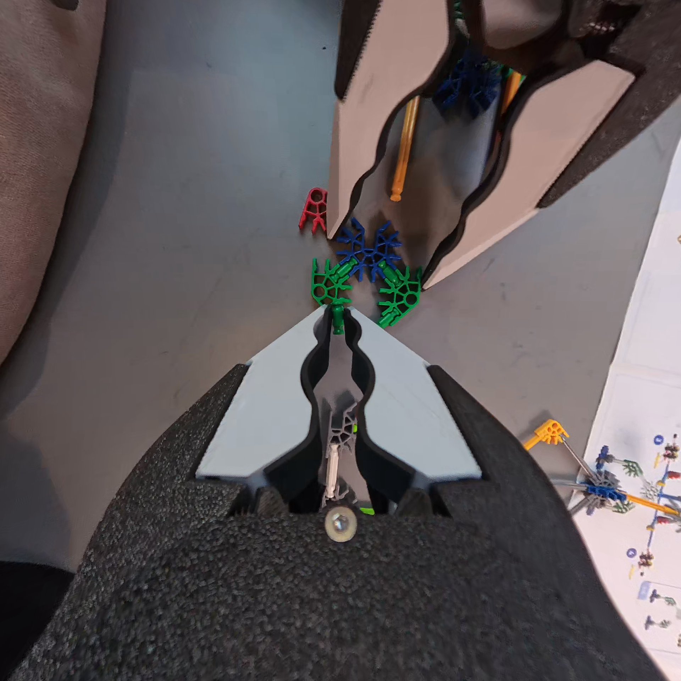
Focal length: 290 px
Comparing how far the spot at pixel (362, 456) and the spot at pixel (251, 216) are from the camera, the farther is the spot at pixel (251, 216).
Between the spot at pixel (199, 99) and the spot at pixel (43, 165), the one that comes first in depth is the spot at pixel (43, 165).
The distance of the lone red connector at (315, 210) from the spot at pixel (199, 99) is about 8.6 centimetres.
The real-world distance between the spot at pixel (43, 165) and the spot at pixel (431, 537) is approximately 20.7 centimetres.
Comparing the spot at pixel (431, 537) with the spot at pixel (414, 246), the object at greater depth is the spot at pixel (414, 246).
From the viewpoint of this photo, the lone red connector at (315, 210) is 16.4 centimetres away.
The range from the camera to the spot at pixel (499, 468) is 6.5 centimetres.
